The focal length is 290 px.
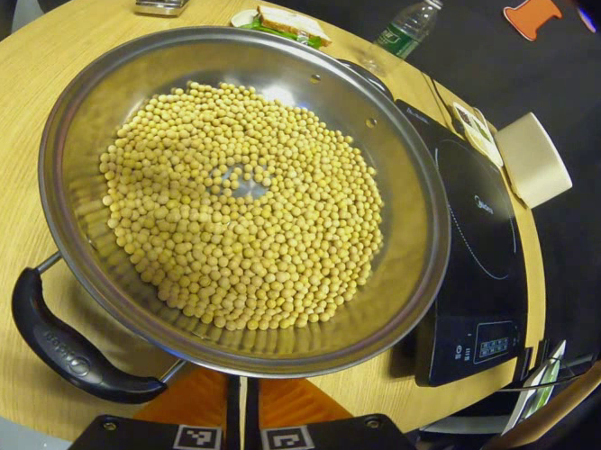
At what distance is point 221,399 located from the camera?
85 millimetres

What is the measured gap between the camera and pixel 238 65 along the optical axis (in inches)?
7.70

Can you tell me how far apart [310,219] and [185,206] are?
0.082 m

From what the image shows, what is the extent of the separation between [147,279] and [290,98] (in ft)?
0.643

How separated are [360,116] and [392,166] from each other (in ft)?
0.185

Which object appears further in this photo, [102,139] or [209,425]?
[102,139]

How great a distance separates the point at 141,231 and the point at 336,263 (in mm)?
123

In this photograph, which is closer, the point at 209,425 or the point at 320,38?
the point at 209,425

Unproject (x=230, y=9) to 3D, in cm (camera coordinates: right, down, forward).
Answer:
(-9.0, -41.9, 35.1)

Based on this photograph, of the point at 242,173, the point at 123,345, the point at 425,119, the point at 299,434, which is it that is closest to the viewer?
the point at 299,434

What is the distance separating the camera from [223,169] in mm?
179

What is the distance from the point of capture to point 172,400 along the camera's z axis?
79 millimetres

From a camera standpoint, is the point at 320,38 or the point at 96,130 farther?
the point at 320,38

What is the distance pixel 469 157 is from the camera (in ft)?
1.053

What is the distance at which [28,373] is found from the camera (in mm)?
85

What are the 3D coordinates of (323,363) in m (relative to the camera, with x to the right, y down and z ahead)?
(0.013, 0.068, 0.113)

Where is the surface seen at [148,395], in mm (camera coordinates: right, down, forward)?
(-56, 80, 85)

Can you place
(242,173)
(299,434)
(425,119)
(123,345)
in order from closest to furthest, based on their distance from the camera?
(299,434) < (123,345) < (242,173) < (425,119)

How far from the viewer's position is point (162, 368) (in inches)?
5.22

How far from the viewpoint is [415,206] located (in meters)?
0.216

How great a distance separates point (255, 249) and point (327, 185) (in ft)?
0.265

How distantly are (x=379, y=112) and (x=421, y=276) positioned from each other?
0.505ft

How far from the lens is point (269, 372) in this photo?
0.097 m
